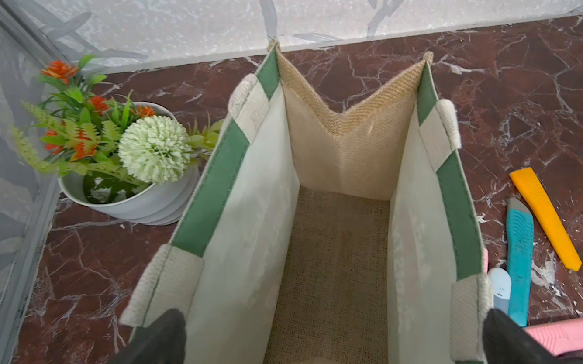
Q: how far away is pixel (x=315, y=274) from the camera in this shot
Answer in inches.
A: Around 14.8 inches.
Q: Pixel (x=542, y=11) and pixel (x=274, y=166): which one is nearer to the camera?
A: It's pixel (x=274, y=166).
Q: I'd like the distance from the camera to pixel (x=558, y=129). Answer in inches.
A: 16.8 inches or so.
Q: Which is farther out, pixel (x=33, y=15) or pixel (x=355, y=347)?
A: Pixel (x=33, y=15) is further.
